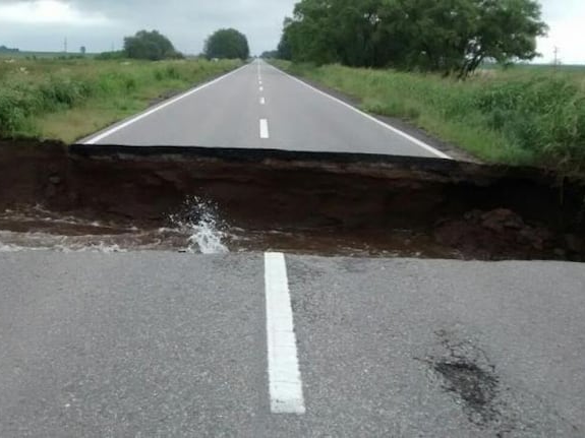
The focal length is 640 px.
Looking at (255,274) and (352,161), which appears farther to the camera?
(352,161)

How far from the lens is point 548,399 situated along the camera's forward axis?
3.33 m

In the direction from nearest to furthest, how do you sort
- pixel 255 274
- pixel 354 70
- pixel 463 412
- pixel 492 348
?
pixel 463 412 < pixel 492 348 < pixel 255 274 < pixel 354 70

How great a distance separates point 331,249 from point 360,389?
377 cm

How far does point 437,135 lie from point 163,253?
821 centimetres

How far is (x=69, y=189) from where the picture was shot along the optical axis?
871 cm

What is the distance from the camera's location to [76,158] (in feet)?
29.4

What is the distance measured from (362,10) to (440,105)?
41.5 meters

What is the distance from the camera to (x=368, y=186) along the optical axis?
29.2ft

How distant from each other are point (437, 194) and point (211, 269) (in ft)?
15.1

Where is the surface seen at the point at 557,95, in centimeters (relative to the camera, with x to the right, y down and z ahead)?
(482, -227, 1190)

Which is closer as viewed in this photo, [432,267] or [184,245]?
[432,267]

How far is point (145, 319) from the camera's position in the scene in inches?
161

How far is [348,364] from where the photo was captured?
3585mm

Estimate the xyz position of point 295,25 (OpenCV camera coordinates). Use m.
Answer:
(0.35, -23.27, 76.97)

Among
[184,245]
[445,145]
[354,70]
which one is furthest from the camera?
[354,70]

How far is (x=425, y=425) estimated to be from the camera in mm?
3040

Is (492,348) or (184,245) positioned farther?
(184,245)

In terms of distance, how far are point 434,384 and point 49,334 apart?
7.48 feet

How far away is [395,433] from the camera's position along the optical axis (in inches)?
116

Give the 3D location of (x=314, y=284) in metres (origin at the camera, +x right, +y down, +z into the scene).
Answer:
(0.17, 0.50, 4.92)

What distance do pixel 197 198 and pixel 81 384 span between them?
5.58 metres

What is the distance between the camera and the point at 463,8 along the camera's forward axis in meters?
49.4
